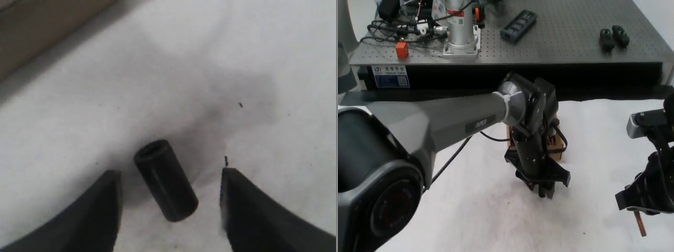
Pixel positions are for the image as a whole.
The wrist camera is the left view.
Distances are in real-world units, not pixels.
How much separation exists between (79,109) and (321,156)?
146 mm

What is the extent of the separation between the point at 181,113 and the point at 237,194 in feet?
0.181

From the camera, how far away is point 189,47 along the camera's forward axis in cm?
13.4

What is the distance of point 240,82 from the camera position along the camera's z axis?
0.144m

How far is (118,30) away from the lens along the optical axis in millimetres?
124

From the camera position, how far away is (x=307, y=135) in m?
0.159

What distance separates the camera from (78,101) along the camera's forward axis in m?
0.122

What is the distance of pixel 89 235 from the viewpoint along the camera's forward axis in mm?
75

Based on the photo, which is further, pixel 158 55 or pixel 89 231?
pixel 158 55

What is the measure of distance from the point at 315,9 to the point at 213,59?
7.1 cm

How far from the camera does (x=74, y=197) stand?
0.125 m

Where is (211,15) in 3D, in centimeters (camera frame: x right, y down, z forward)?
(2.3, -5.2, 13.6)

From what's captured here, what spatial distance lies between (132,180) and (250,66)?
0.291 ft

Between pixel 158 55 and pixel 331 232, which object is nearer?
pixel 158 55

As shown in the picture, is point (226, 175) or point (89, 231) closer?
point (89, 231)

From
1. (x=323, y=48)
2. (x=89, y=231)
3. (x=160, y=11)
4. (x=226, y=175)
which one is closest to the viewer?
(x=89, y=231)

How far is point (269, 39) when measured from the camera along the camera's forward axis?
146mm

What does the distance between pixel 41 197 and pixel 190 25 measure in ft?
0.360

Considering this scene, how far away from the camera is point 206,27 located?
0.136 meters

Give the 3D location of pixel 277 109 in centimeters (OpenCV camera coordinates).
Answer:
(6.4, -0.3, 15.2)

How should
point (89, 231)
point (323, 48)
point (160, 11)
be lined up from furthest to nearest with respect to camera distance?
point (323, 48), point (160, 11), point (89, 231)

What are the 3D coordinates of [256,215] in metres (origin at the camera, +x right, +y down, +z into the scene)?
(0.026, 0.030, 0.077)

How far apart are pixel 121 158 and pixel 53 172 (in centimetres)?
3.1
